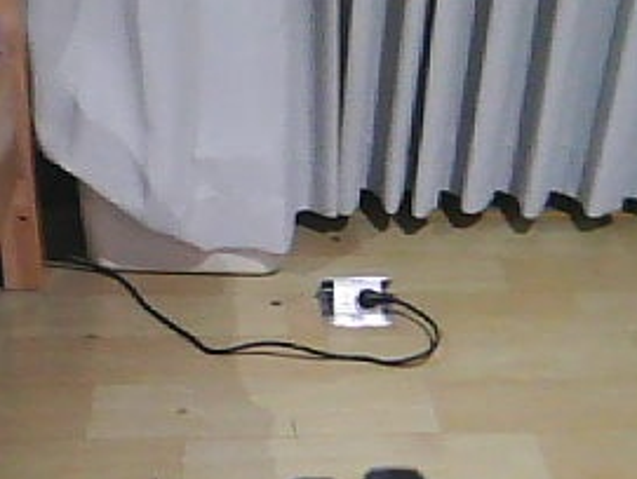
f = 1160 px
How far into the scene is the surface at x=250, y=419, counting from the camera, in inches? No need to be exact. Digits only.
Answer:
64
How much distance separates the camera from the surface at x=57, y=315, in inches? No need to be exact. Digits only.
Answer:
72
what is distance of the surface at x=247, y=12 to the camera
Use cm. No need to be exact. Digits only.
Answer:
178
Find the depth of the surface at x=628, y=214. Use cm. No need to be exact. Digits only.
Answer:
224
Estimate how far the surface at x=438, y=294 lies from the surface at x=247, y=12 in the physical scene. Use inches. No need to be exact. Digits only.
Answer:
22
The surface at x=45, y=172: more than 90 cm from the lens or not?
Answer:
Yes
